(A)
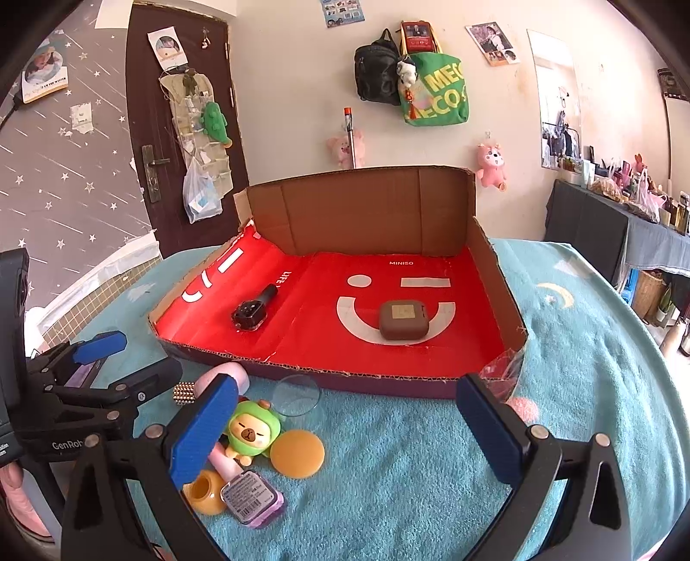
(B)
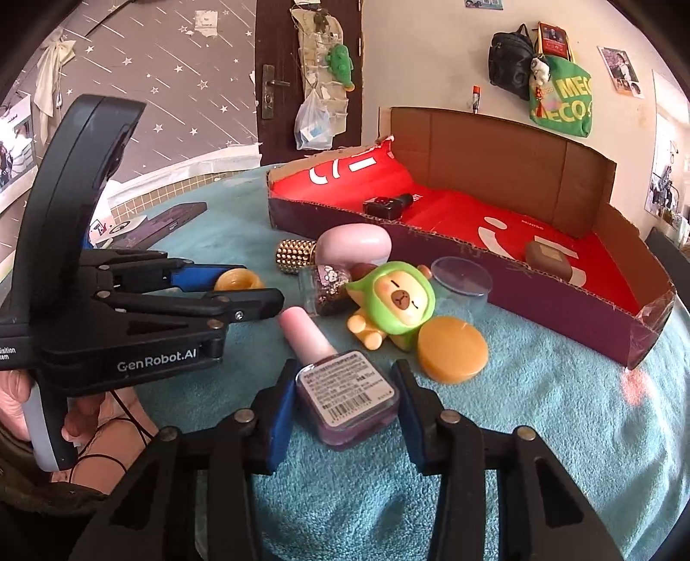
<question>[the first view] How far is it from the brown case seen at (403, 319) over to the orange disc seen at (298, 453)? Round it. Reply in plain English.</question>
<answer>Between the brown case seen at (403, 319) and the orange disc seen at (298, 453), the distance is 6 in.</answer>
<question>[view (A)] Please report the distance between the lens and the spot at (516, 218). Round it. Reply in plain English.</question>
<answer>From the lens, the spot at (516, 218) is about 49 in away.</answer>
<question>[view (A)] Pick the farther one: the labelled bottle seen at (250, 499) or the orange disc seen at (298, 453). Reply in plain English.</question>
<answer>Depth comparison of the labelled bottle seen at (250, 499) and the orange disc seen at (298, 453): the farther is the orange disc.</answer>
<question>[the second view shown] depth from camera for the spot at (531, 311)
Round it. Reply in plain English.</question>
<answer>The photo places the spot at (531, 311) at a depth of 6 in.</answer>
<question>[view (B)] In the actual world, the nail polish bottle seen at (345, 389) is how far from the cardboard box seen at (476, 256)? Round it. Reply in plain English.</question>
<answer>Taking depth into account, the nail polish bottle seen at (345, 389) and the cardboard box seen at (476, 256) are 4 in apart.</answer>
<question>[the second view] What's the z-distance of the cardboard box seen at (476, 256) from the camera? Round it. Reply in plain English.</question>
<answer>Looking through the camera, the cardboard box seen at (476, 256) is about 6 in away.</answer>
